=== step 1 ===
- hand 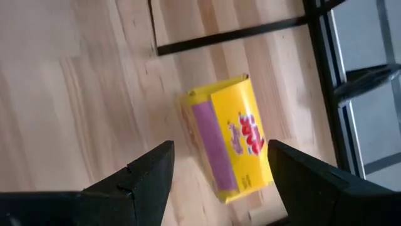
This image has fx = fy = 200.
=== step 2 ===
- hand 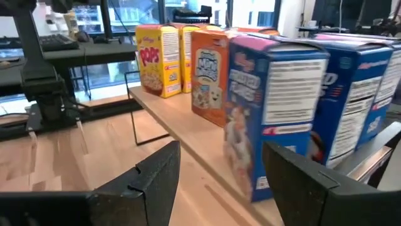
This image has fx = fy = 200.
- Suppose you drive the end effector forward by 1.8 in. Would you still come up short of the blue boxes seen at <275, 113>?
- No.
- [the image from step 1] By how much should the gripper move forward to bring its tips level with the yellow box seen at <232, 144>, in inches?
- 0.3 in.
